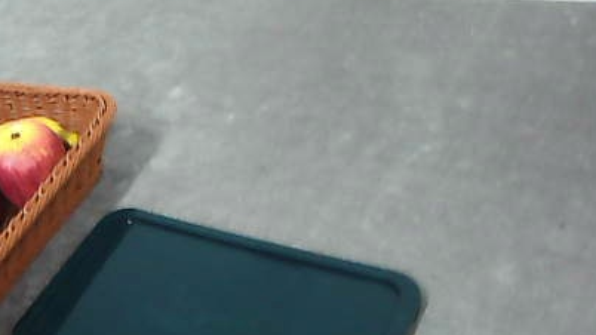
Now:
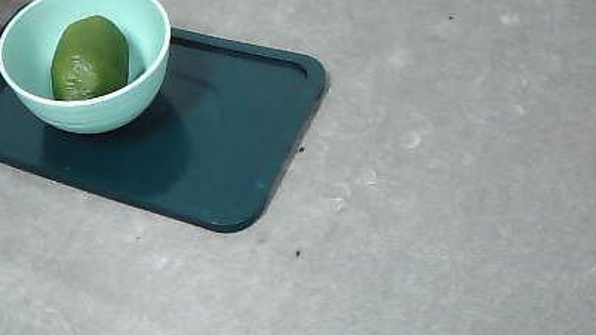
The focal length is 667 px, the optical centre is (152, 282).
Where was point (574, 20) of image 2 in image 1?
out of view
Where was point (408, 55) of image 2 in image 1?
[515, 270]
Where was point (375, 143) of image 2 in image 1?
out of view
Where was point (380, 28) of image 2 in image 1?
[480, 239]
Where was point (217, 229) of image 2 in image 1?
out of view
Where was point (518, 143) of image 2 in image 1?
out of view
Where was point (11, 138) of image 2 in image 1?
out of view
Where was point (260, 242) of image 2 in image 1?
out of view
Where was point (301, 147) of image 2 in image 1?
out of view
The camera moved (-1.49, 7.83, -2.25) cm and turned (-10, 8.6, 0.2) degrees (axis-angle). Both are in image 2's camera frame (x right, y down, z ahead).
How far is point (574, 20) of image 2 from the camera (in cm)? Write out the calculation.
Same point in image 1: out of view, so can't triangulate
Depth ≈ 49.0 cm
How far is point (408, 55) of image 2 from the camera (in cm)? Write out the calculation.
Same point in image 1: (515, 270)
Lens distortion: small
Without the rotation = (515, 270) rotated by (10, -8.6, -0.2) degrees = (399, 155)
Shift in y = 155 − 55 = 100 px
Pixels from centre = 155 − 282 = -127 px
Depth = (focal length × move down − pixels from centre × move ahead) / shift = (667 × 7.83 − (-127) × (-2.25)) / 100 = (5222.61 − 285.75) / 100 = 4936.86 / 100 = 49.4 cm
